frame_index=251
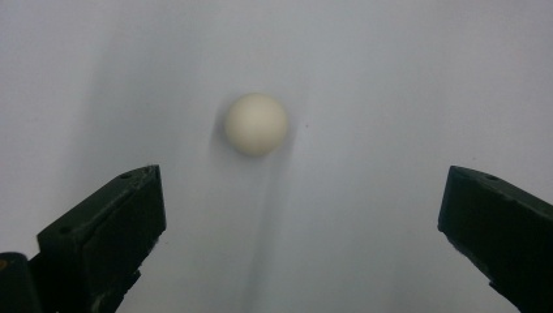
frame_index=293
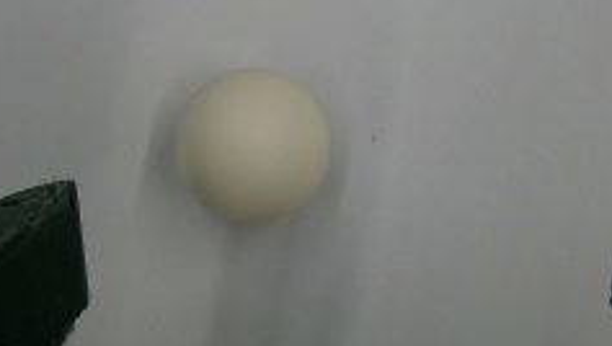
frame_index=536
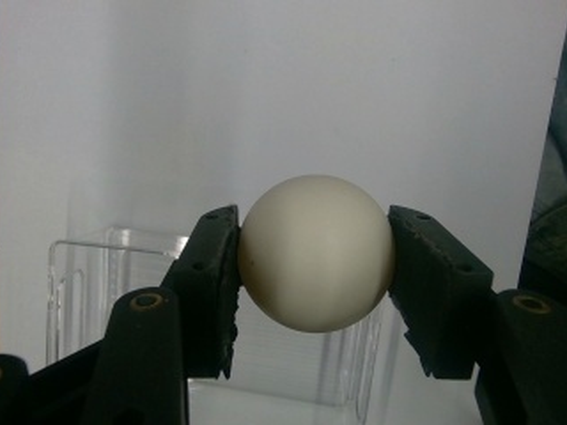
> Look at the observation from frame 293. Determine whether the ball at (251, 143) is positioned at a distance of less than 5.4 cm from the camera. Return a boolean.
False
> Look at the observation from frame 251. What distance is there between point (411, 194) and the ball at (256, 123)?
Around 12.5 cm
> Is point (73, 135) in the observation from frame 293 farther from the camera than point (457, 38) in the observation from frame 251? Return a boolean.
False
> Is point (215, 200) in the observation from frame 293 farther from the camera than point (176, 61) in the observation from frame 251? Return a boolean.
False
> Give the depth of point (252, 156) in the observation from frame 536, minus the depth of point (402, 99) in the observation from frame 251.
13.7 cm
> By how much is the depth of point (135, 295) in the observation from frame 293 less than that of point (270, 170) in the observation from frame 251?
3.8 cm
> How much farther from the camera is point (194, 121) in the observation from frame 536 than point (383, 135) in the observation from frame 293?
17.7 cm
